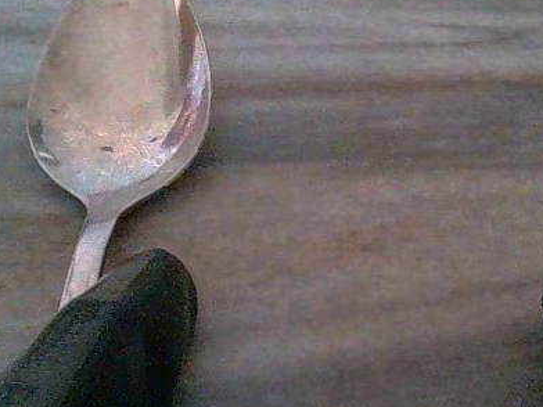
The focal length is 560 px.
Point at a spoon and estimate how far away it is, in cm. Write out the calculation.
Pixel: (119, 103)
Edge pixels: (31, 145), (208, 112)
Size in the image = √((208 - 31)² + (145 - 112)²) = 180 px
True size ≈ 3.7 cm
Distance = focal length × true size / size in the image = 560 × 3.7 / 180 = 11.5 cm
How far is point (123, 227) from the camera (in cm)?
10.8
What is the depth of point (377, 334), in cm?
9.6
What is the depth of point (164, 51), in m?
0.122
